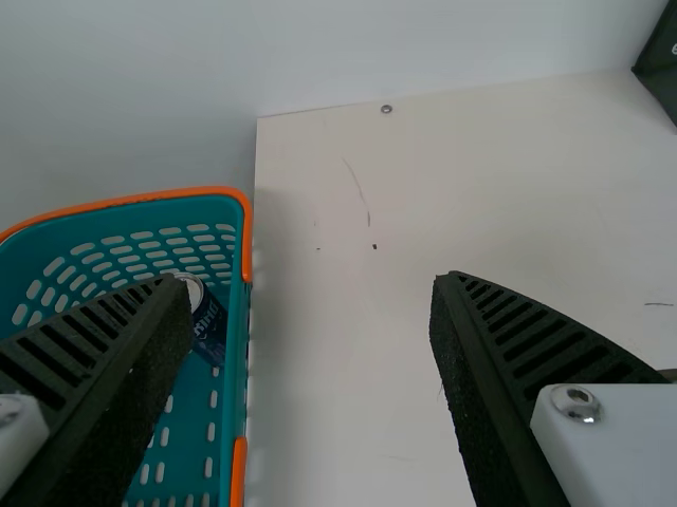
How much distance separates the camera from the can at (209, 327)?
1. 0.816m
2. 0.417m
2. 0.417m
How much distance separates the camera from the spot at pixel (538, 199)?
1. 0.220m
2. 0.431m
2. 0.431m
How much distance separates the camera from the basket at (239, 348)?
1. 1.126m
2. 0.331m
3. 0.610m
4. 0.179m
2. 0.331m
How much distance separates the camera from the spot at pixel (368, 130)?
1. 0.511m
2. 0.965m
1. 0.511m
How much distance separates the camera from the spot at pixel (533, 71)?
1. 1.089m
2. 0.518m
2. 0.518m
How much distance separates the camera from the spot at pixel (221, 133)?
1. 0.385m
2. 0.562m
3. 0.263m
2. 0.562m
